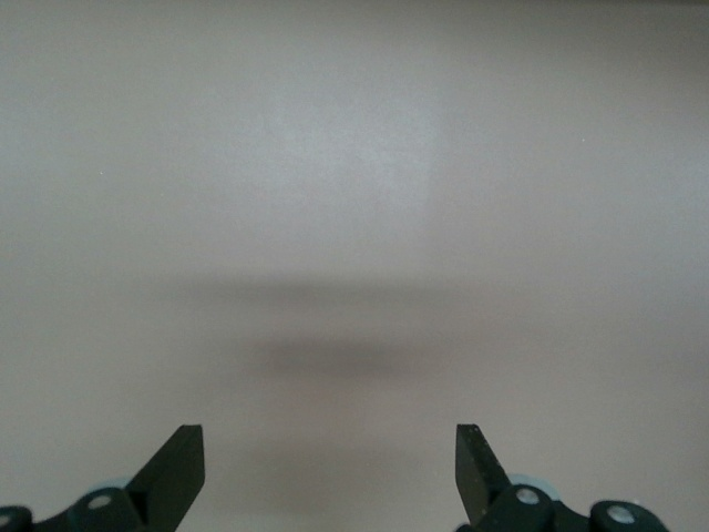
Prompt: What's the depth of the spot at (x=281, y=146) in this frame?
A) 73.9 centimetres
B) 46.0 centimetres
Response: B)

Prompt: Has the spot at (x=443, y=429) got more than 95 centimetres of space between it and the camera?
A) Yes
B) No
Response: B)

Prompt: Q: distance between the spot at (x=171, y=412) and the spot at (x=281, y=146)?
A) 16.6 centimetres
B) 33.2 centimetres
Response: B)

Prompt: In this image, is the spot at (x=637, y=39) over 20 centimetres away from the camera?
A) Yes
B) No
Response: A)

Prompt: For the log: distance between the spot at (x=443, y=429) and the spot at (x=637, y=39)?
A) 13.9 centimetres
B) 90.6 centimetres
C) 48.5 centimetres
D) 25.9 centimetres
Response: C)

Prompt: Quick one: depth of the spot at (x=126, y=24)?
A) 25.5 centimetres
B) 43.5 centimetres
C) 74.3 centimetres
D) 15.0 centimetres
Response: B)

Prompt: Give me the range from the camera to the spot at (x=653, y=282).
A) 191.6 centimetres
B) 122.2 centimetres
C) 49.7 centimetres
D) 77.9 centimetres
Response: C)

